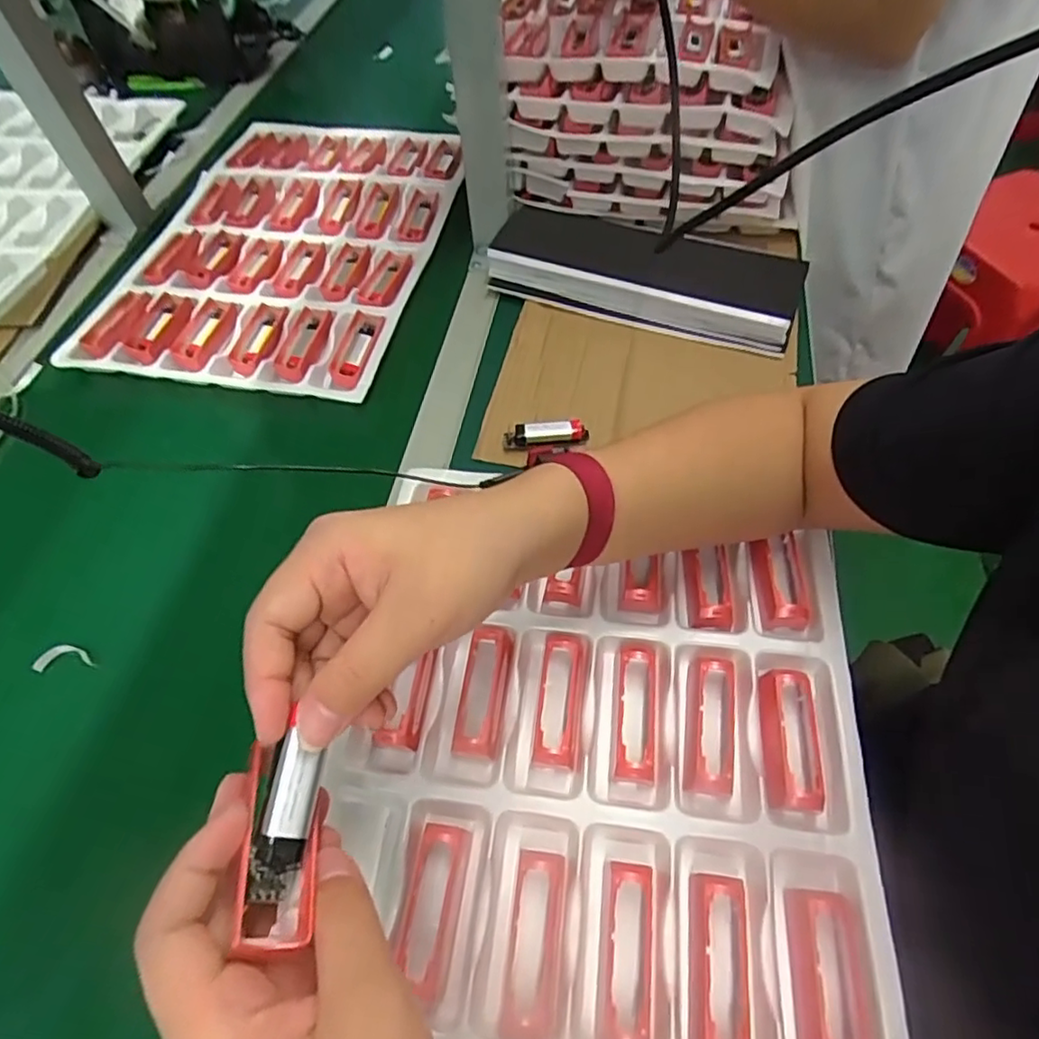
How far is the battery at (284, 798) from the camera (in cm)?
23.1
